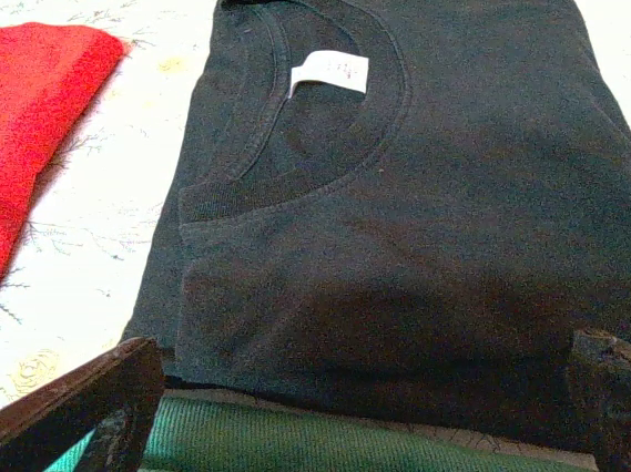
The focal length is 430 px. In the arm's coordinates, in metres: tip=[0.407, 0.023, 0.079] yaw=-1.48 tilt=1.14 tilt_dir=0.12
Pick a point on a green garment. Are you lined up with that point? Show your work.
Green garment: pixel (311, 444)
Where the gripper would land if lowered vertically: (376, 420)
Offset right in the picture ≈ -0.020 m
Offset up in the picture ≈ -0.009 m
Picture right, in the arm's axes = (cos(yaw), sin(yaw)) = (cos(-1.48), sin(-1.48)) = (0.091, -0.996)
Picture up, in the arm's axes = (-sin(yaw), cos(yaw)) = (0.996, 0.091)
Move = offset right · picture right + offset up · picture up = -0.020 · (0.091, -0.996) + (-0.009) · (0.996, 0.091) = (-0.011, 0.019) m
Goal = tip + move = (0.407, 0.023) + (-0.011, 0.019) = (0.396, 0.042) m
Distance to move = √((-0.011)² + 0.019²) = 0.022 m
Lined up (within 0.02 m)? 0.022 ≥ 0.02, so no
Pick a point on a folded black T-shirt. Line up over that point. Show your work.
Folded black T-shirt: pixel (421, 184)
Where the gripper would land if lowered vertically: (376, 420)
Offset right in the picture ≈ 0.025 m
Offset up in the picture ≈ 0.097 m
Picture right, in the arm's axes = (cos(yaw), sin(yaw)) = (cos(-1.48), sin(-1.48)) = (0.091, -0.996)
Picture up, in the arm's axes = (-sin(yaw), cos(yaw)) = (0.996, 0.091)
Move = offset right · picture right + offset up · picture up = 0.025 · (0.091, -0.996) + 0.097 · (0.996, 0.091) = (0.099, -0.016) m
Goal = tip + move = (0.407, 0.023) + (0.099, -0.016) = (0.506, 0.007) m
Distance to move = √(0.099² + (-0.016)²) = 0.100 m
Lined up before the move (within 0.02 m)? 0.100 ≥ 0.02, so no
